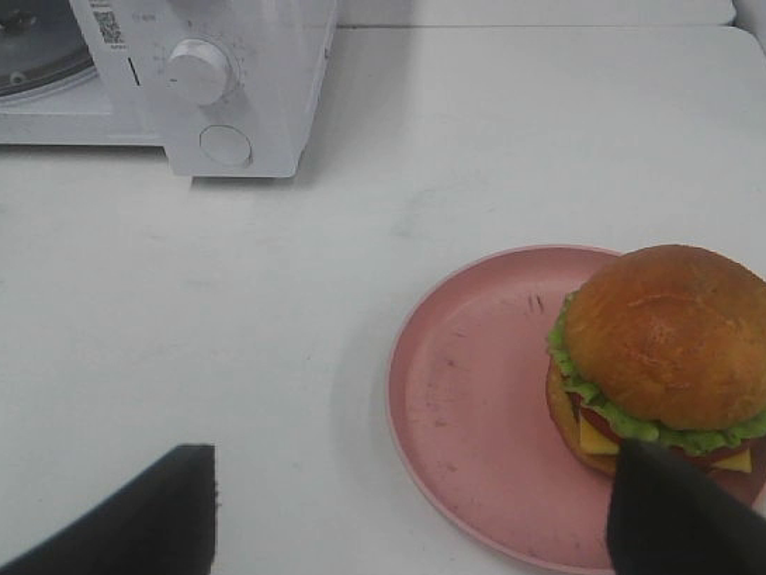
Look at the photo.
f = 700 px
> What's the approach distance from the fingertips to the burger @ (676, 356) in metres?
0.178 metres ahead.
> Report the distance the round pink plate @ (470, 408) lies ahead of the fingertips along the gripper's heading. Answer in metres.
Roughly 0.254 metres.
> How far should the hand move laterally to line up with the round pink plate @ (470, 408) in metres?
Roughly 0.038 metres to the right.
